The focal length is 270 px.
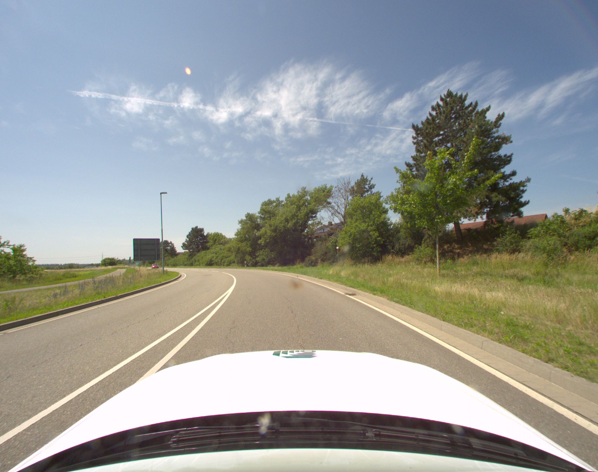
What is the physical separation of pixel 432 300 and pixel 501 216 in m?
15.8

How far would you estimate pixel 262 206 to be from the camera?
4738 centimetres

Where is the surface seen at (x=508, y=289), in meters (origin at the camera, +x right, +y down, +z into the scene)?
(5.10, 1.31, 6.59)

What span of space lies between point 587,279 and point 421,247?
12.7 metres

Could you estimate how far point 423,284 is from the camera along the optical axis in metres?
9.71

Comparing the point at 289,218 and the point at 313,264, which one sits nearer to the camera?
the point at 313,264

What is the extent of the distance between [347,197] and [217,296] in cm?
2484

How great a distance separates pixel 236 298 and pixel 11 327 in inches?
234

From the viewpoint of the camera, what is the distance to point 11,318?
22.9 feet

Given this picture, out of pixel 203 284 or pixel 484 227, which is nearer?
pixel 203 284

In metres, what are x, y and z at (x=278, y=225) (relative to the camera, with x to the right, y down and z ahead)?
(-2.80, -1.34, 36.12)

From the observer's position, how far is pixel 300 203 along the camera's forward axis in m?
39.7

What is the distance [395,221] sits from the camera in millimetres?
28354

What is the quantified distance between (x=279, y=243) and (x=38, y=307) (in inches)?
1160

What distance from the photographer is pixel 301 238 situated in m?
40.0

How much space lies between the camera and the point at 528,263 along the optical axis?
46.5 feet

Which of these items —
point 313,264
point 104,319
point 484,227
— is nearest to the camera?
point 104,319

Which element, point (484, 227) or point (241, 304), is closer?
point (241, 304)

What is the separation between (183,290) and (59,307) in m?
4.94

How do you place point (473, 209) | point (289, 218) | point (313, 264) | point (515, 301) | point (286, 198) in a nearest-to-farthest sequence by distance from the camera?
1. point (515, 301)
2. point (473, 209)
3. point (313, 264)
4. point (289, 218)
5. point (286, 198)

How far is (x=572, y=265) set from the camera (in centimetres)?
1254

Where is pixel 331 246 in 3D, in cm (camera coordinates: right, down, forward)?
(391, 124, 3213)

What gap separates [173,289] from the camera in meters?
13.6
